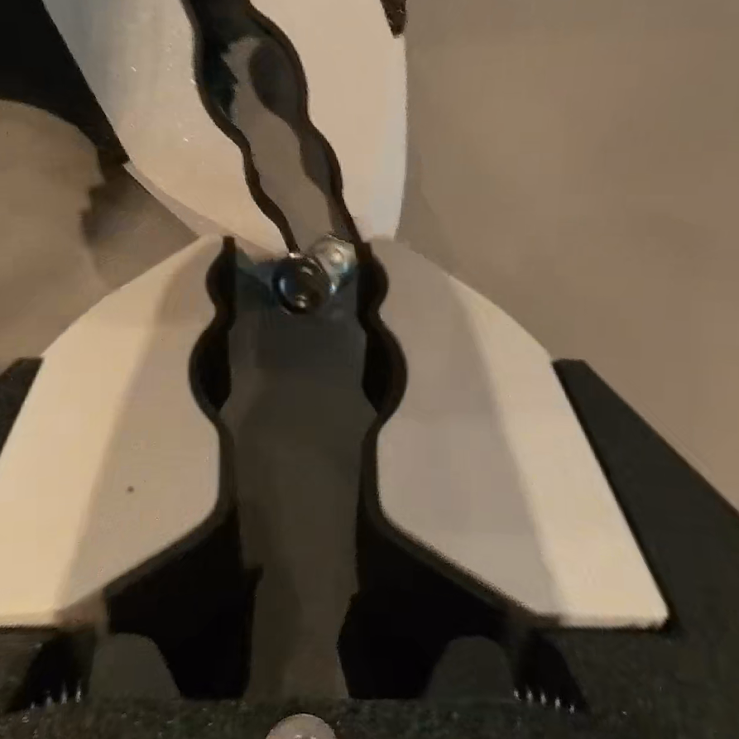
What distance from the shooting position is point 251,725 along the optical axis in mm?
53

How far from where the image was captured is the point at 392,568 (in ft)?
0.242

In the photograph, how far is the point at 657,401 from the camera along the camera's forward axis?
0.631ft

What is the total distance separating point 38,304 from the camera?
0.539 feet

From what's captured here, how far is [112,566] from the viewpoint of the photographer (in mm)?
66

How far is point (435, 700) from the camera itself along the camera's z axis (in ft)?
0.194

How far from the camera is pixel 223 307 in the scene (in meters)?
0.113
